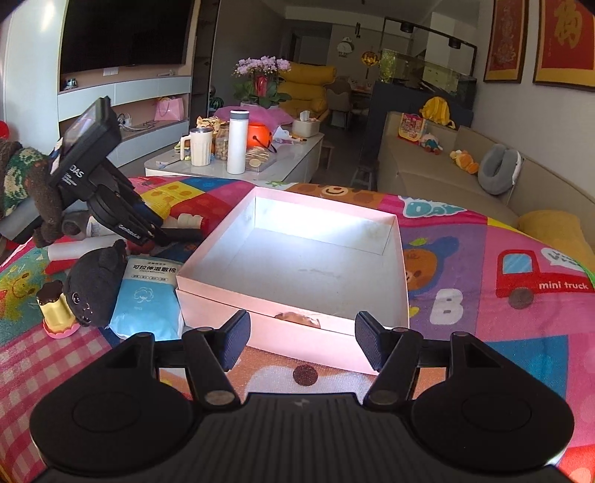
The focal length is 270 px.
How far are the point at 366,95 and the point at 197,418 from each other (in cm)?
461.6

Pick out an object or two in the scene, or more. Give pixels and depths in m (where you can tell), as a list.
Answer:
- white coffee table (211, 171)
- colourful play mat (501, 315): 0.210 m
- empty pink box (297, 275): 0.331 m
- beige sofa (446, 174): 1.283 m
- blue cotton-pad packet (148, 297): 0.216 m
- black plush toy (96, 285): 0.196 m

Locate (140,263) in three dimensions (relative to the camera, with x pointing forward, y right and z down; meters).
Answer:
(0.243, -0.161, 0.014)

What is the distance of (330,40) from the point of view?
4.62 m

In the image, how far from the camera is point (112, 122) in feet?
0.61

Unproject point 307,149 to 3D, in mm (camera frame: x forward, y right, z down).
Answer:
(1330, 27, -502)

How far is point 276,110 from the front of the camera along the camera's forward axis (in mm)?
1300

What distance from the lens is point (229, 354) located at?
0.309ft

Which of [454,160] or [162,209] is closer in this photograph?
[162,209]

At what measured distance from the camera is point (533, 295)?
0.20 meters

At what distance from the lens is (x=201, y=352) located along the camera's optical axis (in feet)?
0.24

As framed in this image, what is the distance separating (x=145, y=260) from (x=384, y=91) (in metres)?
2.53

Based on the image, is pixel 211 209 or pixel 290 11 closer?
pixel 211 209

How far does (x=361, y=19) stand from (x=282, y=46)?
173.2 centimetres

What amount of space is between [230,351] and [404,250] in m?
0.34

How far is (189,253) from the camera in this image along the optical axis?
0.34 metres

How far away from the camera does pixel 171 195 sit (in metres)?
0.46

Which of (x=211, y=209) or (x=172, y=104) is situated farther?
(x=172, y=104)
